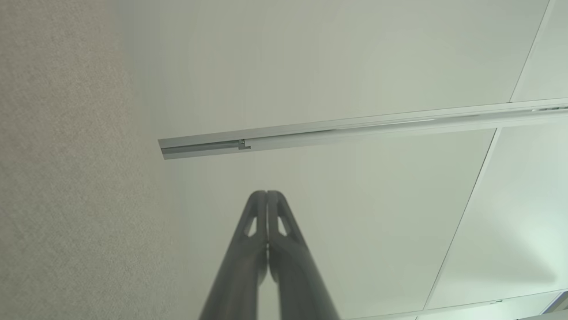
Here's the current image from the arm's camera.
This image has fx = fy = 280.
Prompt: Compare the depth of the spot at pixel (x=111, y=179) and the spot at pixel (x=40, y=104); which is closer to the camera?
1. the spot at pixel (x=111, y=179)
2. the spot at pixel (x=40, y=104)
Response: 2.

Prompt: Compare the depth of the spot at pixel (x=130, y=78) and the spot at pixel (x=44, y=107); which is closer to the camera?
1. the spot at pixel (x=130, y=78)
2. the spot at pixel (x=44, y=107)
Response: 2.

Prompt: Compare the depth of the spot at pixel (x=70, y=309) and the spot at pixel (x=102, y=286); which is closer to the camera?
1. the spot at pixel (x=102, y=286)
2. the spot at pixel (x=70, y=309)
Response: 2.

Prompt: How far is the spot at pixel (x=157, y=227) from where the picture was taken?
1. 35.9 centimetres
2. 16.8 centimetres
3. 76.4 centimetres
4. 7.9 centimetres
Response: 1.

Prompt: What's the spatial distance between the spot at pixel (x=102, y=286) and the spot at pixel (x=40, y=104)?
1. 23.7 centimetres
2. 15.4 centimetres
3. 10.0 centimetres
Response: 2.

